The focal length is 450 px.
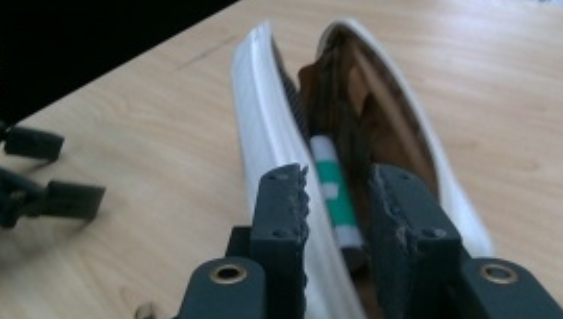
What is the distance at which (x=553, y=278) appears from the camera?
0.226m

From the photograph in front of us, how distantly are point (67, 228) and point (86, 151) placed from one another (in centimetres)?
9.1

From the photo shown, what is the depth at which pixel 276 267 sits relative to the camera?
77 mm

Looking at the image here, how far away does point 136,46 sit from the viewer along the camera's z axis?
3.628 ft

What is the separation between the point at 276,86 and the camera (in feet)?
0.640

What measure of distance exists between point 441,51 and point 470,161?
0.158m

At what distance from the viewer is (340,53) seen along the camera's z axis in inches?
10.73

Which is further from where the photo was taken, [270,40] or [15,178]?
[15,178]

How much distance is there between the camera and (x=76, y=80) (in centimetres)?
100.9

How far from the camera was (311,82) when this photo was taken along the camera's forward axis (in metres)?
0.313

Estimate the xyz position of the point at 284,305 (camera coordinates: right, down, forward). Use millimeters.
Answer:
(1, 26, 79)

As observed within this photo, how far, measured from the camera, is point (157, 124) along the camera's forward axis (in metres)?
0.408

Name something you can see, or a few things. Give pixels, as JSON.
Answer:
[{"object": "green band", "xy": [334, 184]}]

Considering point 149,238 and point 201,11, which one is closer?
point 149,238

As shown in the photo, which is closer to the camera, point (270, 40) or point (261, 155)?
point (261, 155)

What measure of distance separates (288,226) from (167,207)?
25.4 cm

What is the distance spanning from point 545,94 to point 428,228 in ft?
1.073

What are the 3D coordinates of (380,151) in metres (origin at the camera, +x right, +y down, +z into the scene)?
(0.047, -0.004, 0.214)
